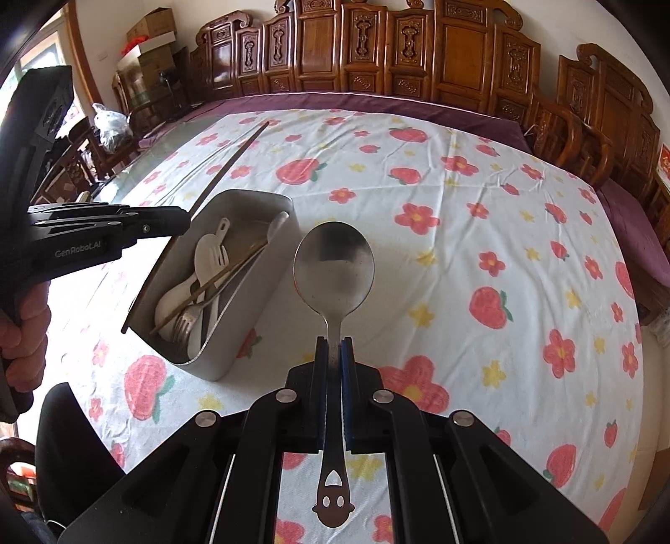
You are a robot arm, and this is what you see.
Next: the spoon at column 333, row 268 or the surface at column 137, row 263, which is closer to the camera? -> spoon at column 333, row 268
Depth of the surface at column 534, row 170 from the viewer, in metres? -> 0.379
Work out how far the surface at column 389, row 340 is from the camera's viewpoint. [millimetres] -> 230
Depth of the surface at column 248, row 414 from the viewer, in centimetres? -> 6.9
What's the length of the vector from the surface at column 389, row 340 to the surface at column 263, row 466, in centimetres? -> 19.3
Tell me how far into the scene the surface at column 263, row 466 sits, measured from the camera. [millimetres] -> 50
